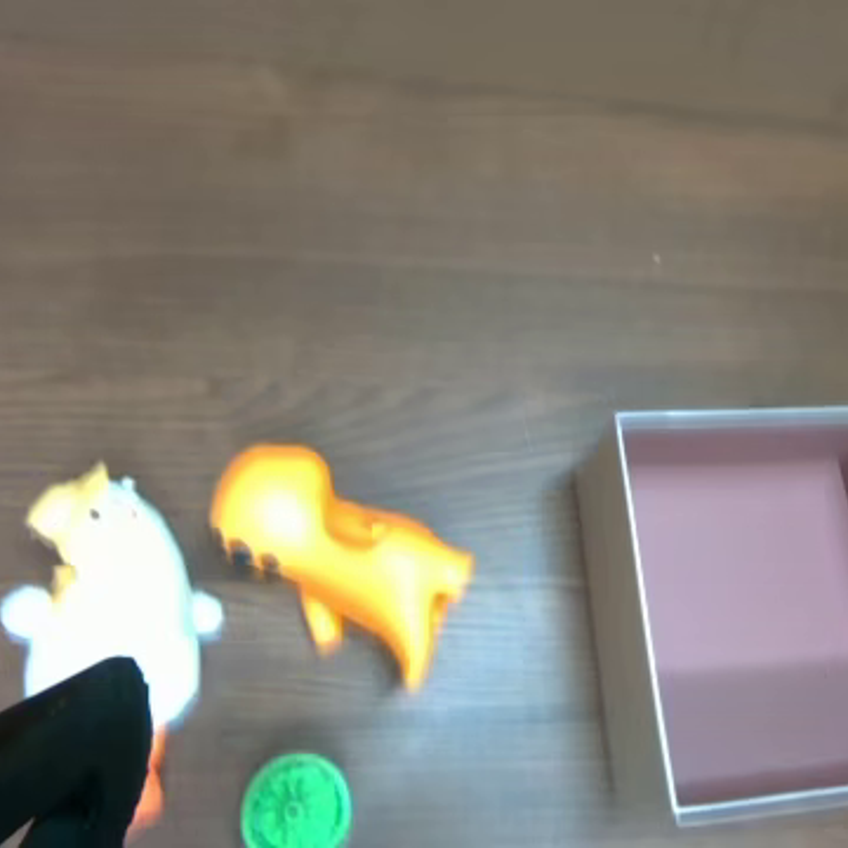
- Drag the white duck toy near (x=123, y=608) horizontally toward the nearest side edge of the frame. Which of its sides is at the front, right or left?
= left
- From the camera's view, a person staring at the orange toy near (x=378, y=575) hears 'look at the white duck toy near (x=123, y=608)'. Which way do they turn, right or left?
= left
